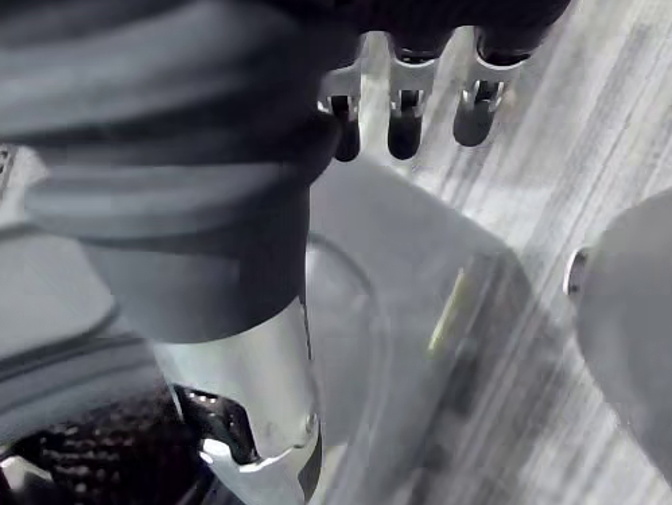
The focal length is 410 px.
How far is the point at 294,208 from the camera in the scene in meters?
0.060

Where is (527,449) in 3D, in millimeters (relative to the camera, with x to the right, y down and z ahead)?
(239, 246, 498)

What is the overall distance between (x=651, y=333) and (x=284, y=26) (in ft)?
0.897

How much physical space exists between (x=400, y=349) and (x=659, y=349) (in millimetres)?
197

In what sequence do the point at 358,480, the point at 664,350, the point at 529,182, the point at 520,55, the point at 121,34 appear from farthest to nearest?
the point at 529,182 > the point at 358,480 > the point at 664,350 > the point at 520,55 > the point at 121,34

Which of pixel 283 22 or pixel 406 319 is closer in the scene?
pixel 283 22

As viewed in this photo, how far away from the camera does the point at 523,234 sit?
1.732 feet

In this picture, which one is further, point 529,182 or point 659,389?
point 529,182

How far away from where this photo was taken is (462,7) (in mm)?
71

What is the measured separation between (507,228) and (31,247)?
20.72 inches

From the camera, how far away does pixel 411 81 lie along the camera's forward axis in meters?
0.148

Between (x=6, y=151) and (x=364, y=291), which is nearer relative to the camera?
(x=6, y=151)

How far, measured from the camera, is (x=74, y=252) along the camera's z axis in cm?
13.2

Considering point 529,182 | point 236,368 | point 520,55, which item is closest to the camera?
point 236,368

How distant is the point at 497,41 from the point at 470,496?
0.584m

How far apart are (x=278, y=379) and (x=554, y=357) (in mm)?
523

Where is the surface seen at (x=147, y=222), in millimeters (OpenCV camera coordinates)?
(-23, -4, 52)

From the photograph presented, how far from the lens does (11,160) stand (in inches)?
5.36

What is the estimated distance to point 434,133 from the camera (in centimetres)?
61.5

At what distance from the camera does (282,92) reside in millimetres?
51

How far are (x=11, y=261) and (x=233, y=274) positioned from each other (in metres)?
0.104

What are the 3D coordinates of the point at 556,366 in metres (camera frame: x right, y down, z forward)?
(0.274, 0.142, 0.491)

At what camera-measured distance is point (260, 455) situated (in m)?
0.071
